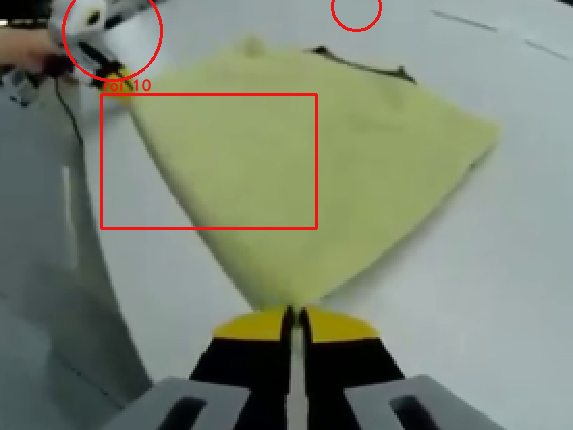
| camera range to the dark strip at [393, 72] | 25 cm |
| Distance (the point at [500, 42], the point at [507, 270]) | 35 cm |
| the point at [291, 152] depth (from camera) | 21 cm |
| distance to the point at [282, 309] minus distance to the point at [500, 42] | -17 cm |
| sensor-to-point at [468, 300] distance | 13 cm |
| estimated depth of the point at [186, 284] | 17 cm |
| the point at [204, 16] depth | 68 cm |
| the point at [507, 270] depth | 13 cm |
